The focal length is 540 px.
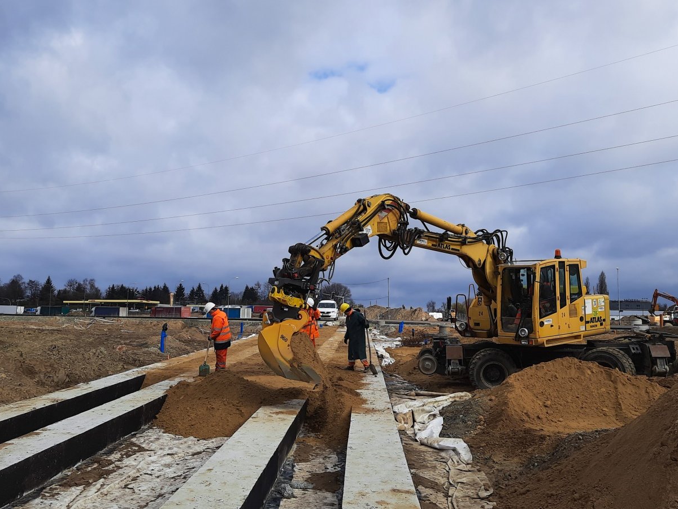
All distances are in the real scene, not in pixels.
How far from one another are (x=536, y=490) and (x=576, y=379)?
13.8 ft

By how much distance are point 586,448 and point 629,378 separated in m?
4.03

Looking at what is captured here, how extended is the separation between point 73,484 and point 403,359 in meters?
12.4

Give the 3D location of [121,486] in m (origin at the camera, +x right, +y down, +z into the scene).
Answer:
(-2.17, 2.33, 5.49)

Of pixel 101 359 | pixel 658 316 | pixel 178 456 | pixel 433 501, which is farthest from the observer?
pixel 658 316

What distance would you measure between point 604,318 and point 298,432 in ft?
23.5

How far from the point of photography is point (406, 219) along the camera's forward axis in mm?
10690

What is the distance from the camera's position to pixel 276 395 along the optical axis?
8.59 meters

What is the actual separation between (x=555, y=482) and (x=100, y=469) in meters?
4.74

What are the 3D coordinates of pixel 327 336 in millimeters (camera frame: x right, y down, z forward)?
(-515, 3988, 26253)

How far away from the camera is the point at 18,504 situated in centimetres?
511

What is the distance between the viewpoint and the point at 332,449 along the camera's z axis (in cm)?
703

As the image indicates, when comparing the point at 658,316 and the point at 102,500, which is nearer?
the point at 102,500

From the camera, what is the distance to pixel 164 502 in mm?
4511

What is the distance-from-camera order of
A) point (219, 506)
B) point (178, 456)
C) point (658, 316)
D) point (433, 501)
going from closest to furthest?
1. point (219, 506)
2. point (433, 501)
3. point (178, 456)
4. point (658, 316)

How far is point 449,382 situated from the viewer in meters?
12.2

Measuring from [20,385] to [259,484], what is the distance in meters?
7.77

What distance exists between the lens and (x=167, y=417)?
26.3 ft

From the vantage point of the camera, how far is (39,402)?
7900 mm

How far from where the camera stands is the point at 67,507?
4.97 metres

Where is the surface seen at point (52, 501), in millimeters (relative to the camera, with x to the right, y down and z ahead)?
(-2687, 2316, 5150)

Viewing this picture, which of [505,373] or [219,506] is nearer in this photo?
[219,506]

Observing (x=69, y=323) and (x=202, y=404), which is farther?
(x=69, y=323)
